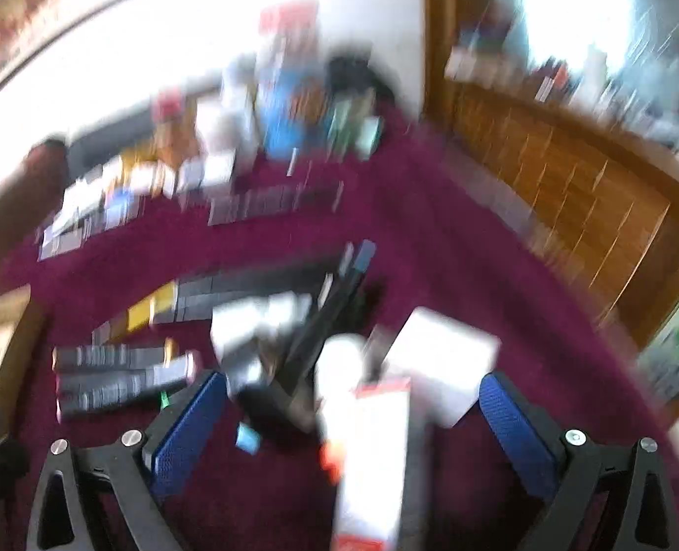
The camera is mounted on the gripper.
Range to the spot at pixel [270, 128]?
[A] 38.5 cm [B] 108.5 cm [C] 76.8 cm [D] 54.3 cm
[A] 38.5 cm
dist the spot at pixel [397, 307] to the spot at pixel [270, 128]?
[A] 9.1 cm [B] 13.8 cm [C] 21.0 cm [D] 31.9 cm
[D] 31.9 cm
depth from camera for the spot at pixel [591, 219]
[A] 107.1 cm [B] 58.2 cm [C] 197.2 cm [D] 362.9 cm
[B] 58.2 cm
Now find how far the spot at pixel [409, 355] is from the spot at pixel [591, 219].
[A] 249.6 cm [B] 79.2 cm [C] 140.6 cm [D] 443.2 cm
[B] 79.2 cm
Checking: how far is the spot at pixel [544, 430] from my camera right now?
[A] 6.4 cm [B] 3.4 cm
[A] 6.4 cm
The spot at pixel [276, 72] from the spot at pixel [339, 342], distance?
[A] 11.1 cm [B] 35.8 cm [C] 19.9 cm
[B] 35.8 cm
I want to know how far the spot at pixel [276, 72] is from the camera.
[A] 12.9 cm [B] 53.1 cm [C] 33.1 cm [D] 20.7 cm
[C] 33.1 cm
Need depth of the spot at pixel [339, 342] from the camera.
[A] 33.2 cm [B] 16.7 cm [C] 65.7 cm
[B] 16.7 cm
